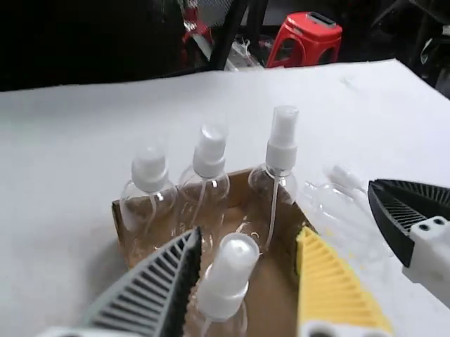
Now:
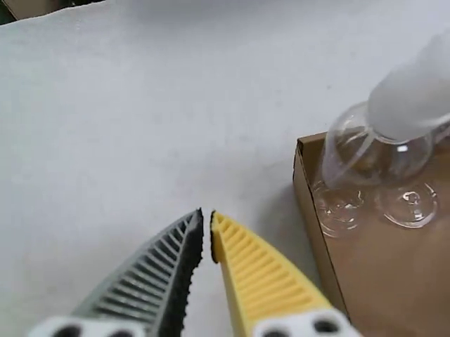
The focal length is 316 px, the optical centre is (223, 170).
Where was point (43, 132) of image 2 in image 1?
out of view
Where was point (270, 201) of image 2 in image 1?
[98, 254]
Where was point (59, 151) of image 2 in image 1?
out of view
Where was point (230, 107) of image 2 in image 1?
[67, 183]
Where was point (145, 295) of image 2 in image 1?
on the gripper
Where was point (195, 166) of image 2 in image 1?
[32, 234]
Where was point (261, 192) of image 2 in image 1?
[91, 247]
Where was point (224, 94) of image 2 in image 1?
[63, 172]
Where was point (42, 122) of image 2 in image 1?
out of view
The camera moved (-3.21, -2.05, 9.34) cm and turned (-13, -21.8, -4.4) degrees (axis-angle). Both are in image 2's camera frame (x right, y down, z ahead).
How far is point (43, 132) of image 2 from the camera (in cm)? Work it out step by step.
Match in image 1: out of view, so can't triangulate
Depth ≈ 30.6 cm
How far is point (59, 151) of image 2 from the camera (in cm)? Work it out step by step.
Match in image 1: out of view, so can't triangulate
Depth ≈ 28.9 cm
